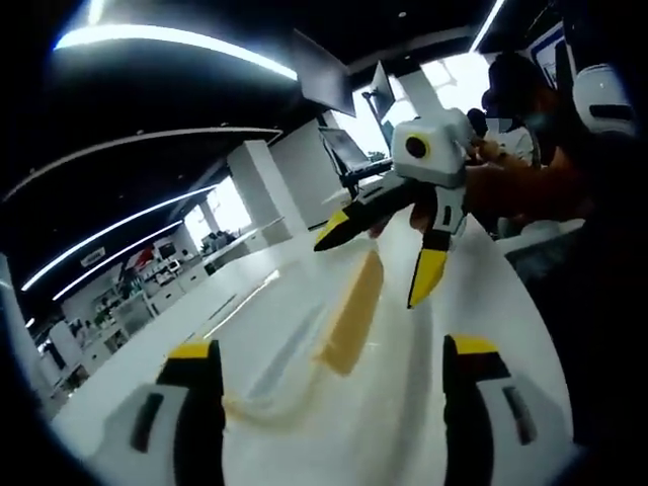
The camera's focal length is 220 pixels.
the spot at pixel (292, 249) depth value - 28.3 inches
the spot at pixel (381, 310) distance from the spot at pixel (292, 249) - 20.8 inches
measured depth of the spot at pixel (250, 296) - 18.3 inches
